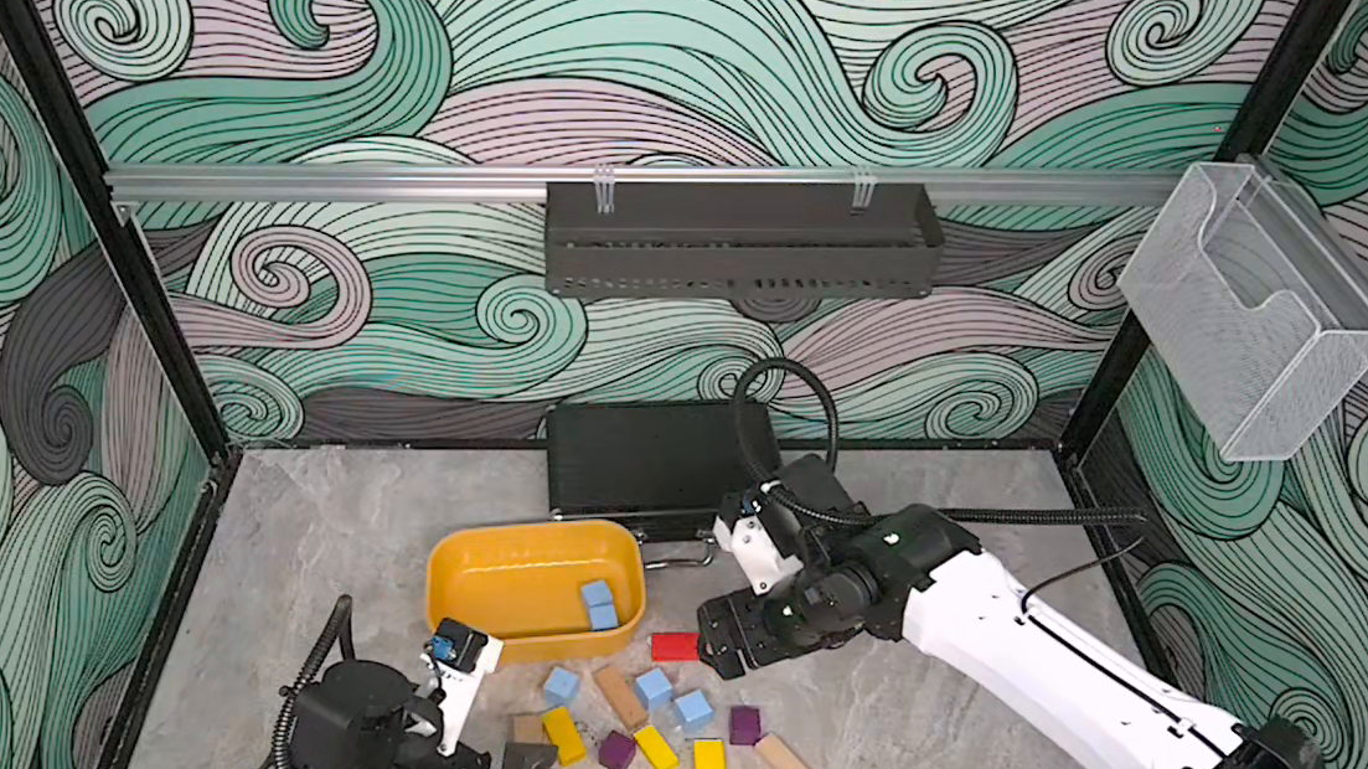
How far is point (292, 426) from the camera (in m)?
1.26
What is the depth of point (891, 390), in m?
1.22
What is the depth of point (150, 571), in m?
1.11
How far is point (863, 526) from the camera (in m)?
0.65
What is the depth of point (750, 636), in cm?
73.3
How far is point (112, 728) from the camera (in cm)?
101.8
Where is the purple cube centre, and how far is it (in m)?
(615, 749), 0.930 m
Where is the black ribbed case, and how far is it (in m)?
(651, 424), 1.209 m
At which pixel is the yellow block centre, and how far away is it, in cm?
(664, 758), 93.8 cm
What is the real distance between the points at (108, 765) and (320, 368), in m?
0.54
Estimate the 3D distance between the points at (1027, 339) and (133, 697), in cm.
118.7
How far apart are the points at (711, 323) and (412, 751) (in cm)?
71.8
